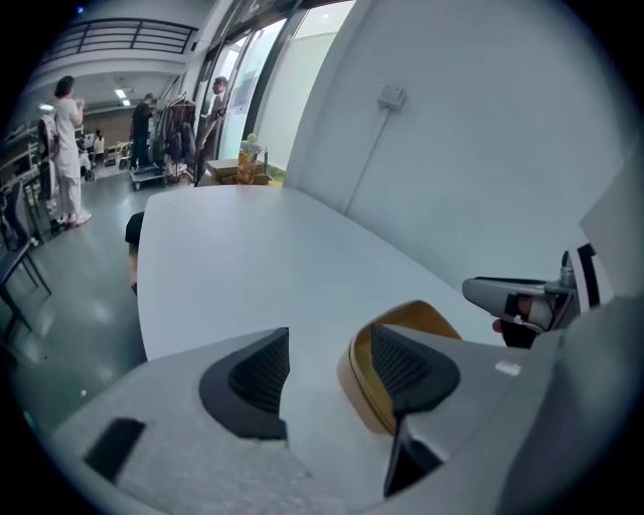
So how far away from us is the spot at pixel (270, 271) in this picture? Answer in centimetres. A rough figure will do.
24 centimetres
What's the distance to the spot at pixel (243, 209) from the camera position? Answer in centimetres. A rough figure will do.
38 centimetres
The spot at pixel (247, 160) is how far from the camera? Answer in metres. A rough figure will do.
0.52 metres
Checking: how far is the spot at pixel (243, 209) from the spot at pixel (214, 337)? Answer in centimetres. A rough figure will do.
34 centimetres
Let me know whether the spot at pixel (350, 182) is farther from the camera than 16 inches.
Yep
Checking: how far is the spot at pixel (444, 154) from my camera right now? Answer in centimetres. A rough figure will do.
39 centimetres
